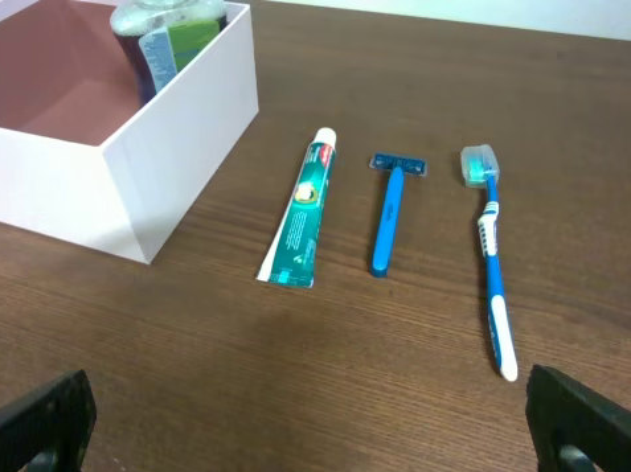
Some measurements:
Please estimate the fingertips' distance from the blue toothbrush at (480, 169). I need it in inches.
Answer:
11.1 in.
